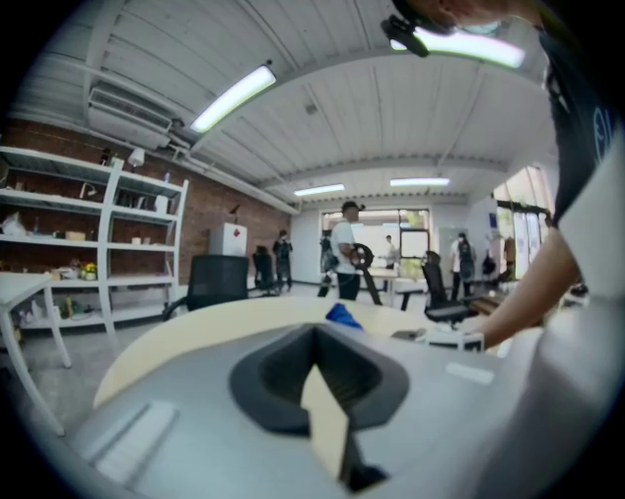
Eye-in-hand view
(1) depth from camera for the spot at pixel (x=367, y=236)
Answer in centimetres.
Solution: 453.5 centimetres
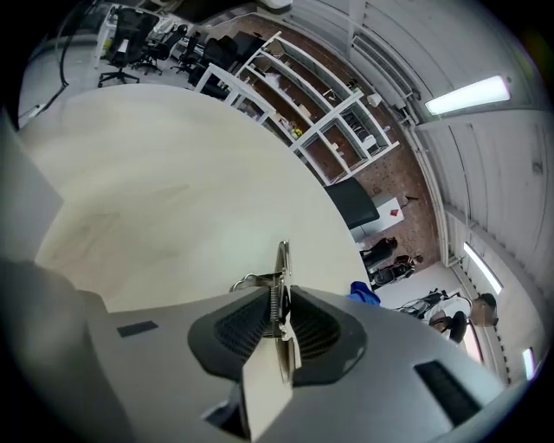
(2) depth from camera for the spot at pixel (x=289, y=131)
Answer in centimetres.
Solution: 221.8 centimetres
